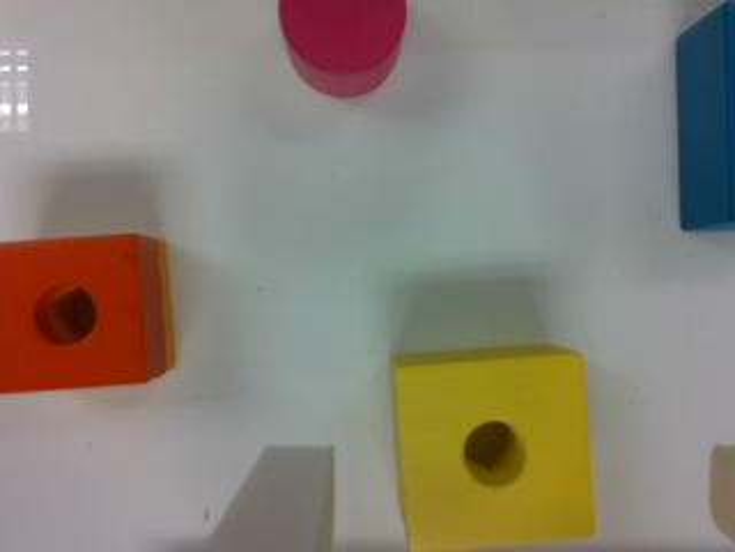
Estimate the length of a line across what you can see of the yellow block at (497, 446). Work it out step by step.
Real size ≈ 4.9 cm
Edges: (399, 454), (587, 440)
Size in pixels = √((587 - 399)² + (454 - 440)²) = 189 px
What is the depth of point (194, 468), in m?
0.21
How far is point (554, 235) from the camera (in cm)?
21.7
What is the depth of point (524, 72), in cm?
21.7
